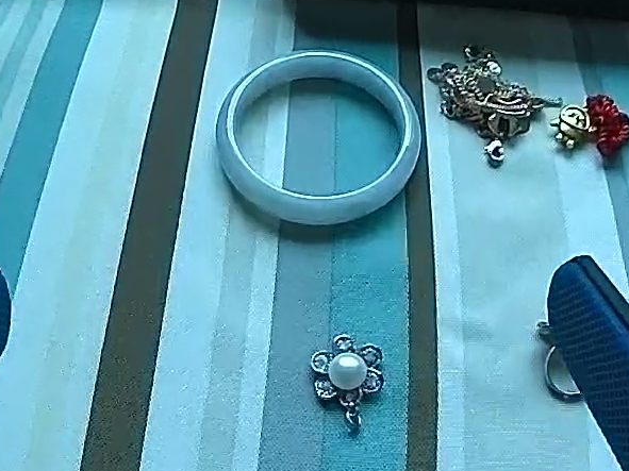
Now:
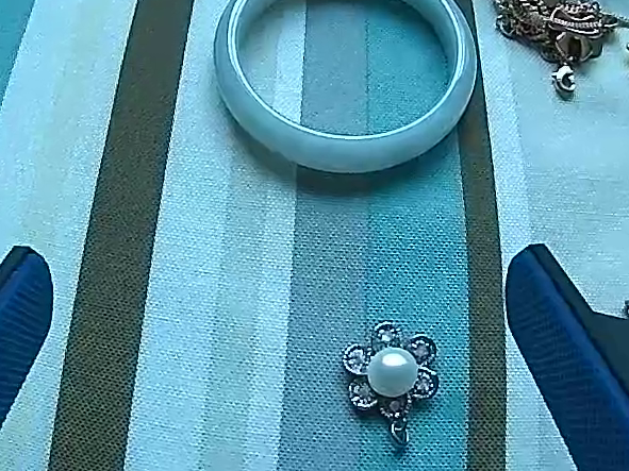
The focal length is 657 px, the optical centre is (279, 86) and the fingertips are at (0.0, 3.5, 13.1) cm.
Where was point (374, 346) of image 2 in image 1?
[334, 352]
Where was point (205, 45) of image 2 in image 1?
[210, 125]
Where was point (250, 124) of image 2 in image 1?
[243, 187]
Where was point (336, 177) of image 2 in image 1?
[309, 227]
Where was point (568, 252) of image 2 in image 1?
[492, 285]
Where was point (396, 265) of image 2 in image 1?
[353, 293]
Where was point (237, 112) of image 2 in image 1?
[233, 177]
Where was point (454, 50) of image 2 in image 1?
[405, 129]
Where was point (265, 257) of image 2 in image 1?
[253, 288]
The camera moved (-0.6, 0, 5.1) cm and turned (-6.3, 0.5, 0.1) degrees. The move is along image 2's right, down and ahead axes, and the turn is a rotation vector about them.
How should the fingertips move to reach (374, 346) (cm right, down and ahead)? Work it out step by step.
In image 1: (334, 352)
Lens distortion: significant, but it mostly cancels in the depth
Corrected for the turn = (334, 352) rotated by (6.3, -0.5, -0.1) degrees = (327, 271)
Parallax in y = 271 - 346 = -75 px
Pixels from centre = 271 - 86 = 185 px
Depth = (focal length * move down - pixels from centre * move ahead) / parallax = (657 * 0 - 185 * 5.1) / (-75) = (0 - 943.5) / (-75) = -943.5 / (-75) = 12.6 cm
Right of the camera ≈ 1.9 cm
Down from the camera ≈ 5.3 cm
Offset = (right, down, depth) - fingertips = (1.9, 5.3, 12.6) - (0.0, 3.5, 13.1) = (1.9, 1.8, -0.5) cm
Between the fingers? maybe
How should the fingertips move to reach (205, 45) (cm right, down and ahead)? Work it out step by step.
In image 1: (210, 125)
Lens distortion: small
Corrected for the turn = (210, 125) rotated by (6.3, -0.5, -0.1) degrees = (204, 53)
Parallax in y = 53 - 45 = 8 px, too small to triangulate
Estimated depth ≈ 17.9 cm
Right of the camera = (x - centre x) * depth / focal length = (205 - 279) * 17.9 / 657 = -2.0 cm
Down from the camera = (y - centre y) * depth / focal length = (45 - 86) * 17.9 / 657 = -1.1 cm
Offset = (right, down, depth) - fingertips = (-2.0, -1.1, 17.9) - (0.0, 3.5, 13.1) = (-2.0, -4.6, 4.8) cm
Between the fingers? no
